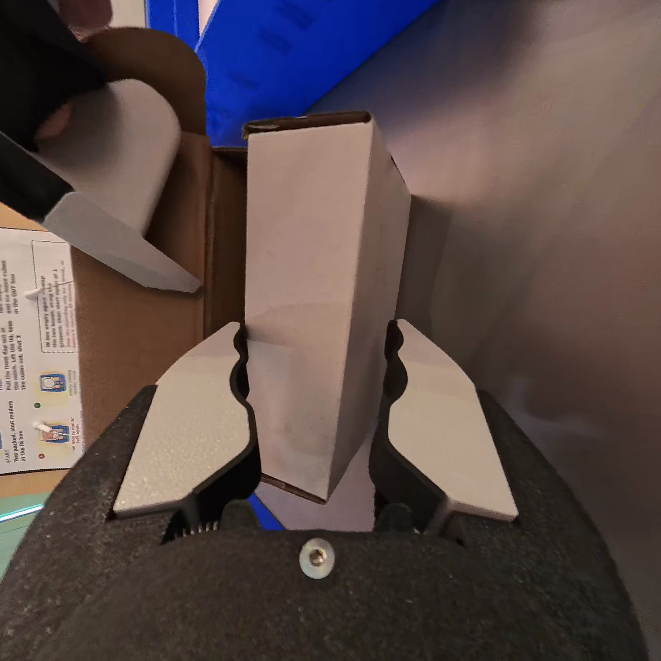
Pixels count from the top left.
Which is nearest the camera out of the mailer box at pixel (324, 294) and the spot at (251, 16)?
The mailer box at pixel (324, 294).
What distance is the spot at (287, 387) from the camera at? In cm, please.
13.1 cm.
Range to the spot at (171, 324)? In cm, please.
13.8 cm.
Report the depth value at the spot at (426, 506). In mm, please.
64 mm.
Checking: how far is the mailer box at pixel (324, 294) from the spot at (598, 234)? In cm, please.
11.6 cm.
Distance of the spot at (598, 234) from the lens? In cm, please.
13.2 cm.
